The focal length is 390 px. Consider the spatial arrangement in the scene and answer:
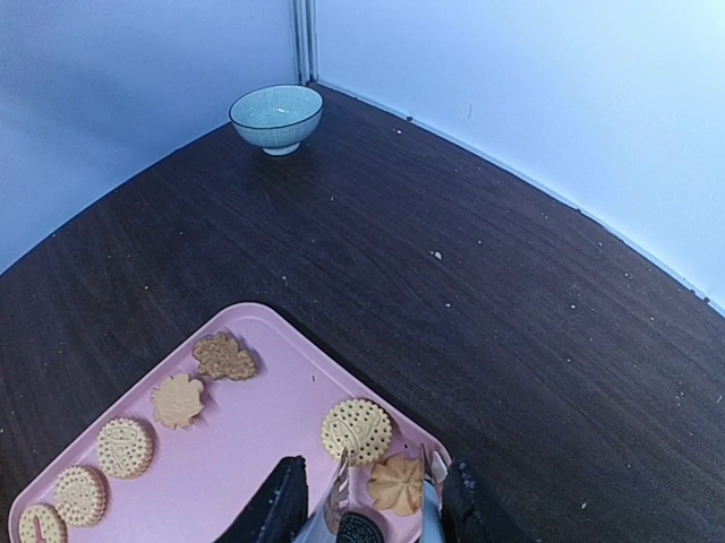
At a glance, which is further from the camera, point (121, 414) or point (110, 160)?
point (110, 160)

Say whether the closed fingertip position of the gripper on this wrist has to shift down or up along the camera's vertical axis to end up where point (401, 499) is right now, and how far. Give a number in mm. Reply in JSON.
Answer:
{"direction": "down", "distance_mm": 94}

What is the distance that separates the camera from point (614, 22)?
0.890 feet

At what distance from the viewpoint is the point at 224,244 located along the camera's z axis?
357 mm

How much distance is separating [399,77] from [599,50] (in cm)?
28.7

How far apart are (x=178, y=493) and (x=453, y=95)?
1.716ft

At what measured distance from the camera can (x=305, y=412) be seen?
257mm

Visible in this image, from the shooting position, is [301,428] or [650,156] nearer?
[301,428]

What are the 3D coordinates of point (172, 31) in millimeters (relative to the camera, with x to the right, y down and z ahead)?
(-259, -315, 396)

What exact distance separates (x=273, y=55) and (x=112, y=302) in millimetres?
452

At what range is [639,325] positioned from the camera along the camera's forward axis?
0.310 meters

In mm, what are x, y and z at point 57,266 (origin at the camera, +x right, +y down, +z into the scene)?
(-347, -3, 332)

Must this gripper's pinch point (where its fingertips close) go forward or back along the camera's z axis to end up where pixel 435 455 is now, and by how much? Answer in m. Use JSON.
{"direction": "forward", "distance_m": 0.142}

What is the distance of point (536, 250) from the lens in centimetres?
36.4

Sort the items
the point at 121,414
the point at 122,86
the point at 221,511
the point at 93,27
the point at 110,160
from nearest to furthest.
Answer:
the point at 221,511, the point at 121,414, the point at 93,27, the point at 122,86, the point at 110,160

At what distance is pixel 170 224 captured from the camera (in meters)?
0.372

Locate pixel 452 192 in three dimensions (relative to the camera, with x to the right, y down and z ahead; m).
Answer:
(0.093, -0.084, 0.413)

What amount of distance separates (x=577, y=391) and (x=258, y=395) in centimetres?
25.0

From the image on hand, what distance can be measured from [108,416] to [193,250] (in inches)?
7.06

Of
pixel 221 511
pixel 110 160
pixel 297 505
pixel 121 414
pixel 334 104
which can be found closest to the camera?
pixel 297 505

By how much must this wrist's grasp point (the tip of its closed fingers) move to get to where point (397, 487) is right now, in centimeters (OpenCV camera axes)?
(1.7, 8.7, 12.9)

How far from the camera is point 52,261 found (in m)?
0.336

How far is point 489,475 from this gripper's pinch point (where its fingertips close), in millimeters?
187

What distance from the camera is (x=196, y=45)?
43.6 centimetres

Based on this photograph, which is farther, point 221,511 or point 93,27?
point 93,27

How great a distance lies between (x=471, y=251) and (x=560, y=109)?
0.205m

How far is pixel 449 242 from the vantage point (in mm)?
367
